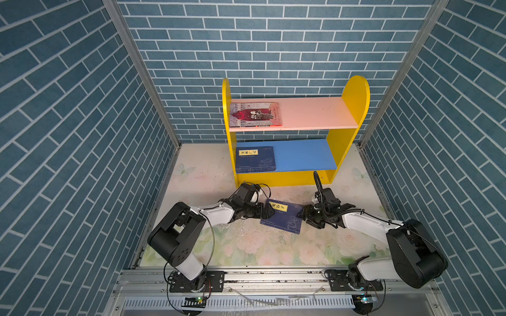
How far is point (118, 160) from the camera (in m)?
0.771
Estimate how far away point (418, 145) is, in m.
0.832
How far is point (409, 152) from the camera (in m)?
0.881
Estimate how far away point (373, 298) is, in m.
0.705
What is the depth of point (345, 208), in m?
0.660
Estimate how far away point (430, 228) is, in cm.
76.8
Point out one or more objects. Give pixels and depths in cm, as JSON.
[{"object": "navy book", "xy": [256, 158], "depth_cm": 94.7}, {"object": "pink red cover book", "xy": [256, 114], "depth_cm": 76.7}, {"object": "yellow pink blue bookshelf", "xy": [343, 113], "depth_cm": 79.0}, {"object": "aluminium base rail", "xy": [159, 291], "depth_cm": 73.0}, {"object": "white slotted cable duct", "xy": [341, 301], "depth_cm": 71.5}]
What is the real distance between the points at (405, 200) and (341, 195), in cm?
27.8
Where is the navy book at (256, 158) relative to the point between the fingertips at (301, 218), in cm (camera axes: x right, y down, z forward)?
-21.3, -27.8, 4.2
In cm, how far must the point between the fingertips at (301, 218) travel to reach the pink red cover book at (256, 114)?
51.7
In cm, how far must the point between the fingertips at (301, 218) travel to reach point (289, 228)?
7.7
